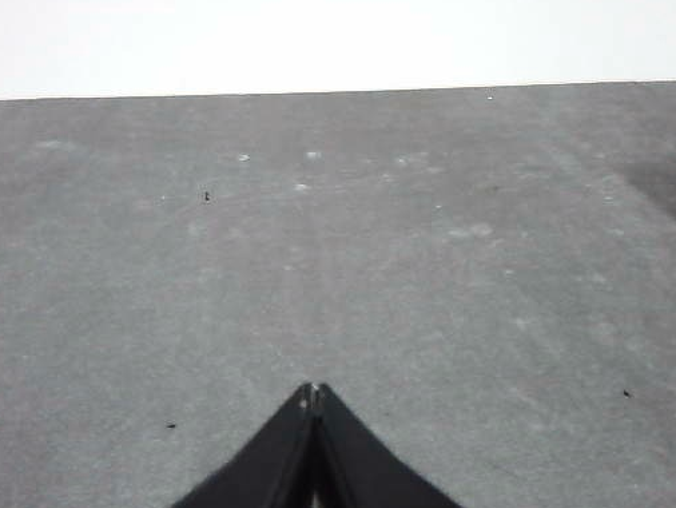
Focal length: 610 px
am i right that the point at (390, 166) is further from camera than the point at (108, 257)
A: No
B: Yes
B
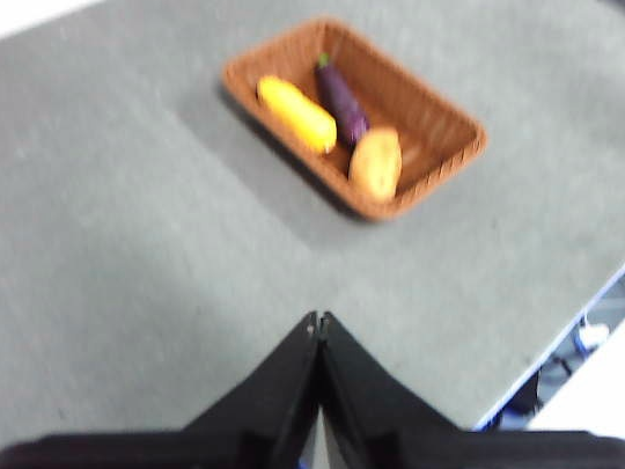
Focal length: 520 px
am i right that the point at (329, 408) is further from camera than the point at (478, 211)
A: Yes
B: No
B
